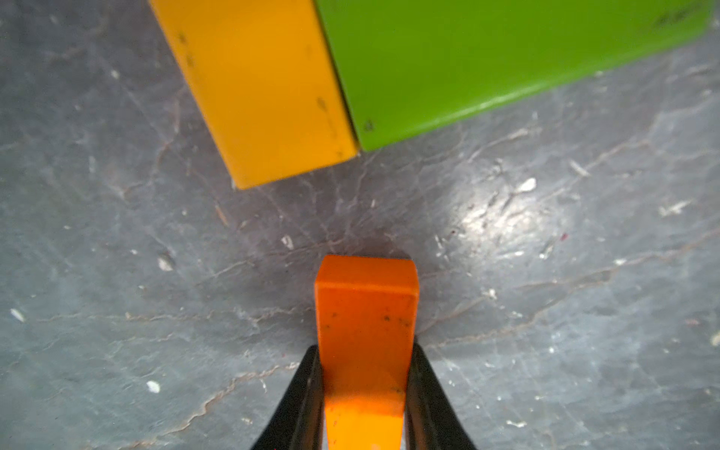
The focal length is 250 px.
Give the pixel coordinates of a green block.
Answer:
[467,58]

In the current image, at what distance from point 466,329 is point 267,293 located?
72 mm

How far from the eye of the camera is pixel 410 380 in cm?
8.0

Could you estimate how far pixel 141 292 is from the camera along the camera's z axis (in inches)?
3.67

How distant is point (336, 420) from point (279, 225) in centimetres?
7.2

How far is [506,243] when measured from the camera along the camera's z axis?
0.07 metres

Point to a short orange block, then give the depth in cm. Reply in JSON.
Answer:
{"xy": [366, 311], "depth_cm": 7.3}

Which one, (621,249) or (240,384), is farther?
(240,384)

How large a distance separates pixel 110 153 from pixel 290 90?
0.06m

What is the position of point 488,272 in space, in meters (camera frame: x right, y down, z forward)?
(0.040, 0.016, 0.079)

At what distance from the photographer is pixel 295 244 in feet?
0.26

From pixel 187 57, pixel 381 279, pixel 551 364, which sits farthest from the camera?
pixel 551 364

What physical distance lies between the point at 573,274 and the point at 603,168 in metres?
0.03

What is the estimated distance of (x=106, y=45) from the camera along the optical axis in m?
0.06

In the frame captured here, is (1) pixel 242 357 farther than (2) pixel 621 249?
Yes

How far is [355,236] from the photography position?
7.7cm

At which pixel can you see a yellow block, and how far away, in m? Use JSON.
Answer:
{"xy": [257, 89], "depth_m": 0.049}

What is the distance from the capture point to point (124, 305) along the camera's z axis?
3.80 inches

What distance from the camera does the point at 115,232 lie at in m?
0.08

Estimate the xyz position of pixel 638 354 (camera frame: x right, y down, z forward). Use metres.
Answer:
(0.097, 0.045, 0.089)
